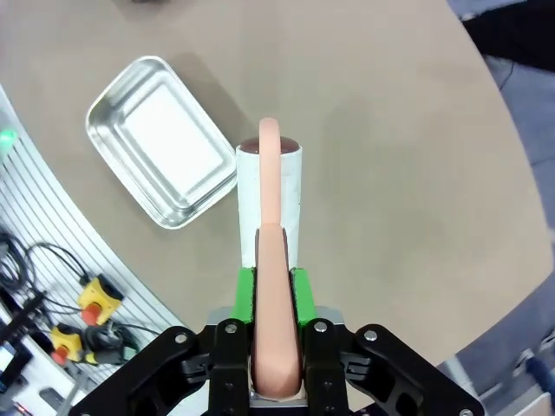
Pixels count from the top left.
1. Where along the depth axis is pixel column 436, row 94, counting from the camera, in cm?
About 35.7 cm
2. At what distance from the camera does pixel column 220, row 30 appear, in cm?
About 33.6 cm
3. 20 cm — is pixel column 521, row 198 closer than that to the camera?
Nope
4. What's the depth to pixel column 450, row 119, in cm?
About 36.7 cm
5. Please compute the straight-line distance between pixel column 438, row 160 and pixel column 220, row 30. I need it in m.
About 0.329 m
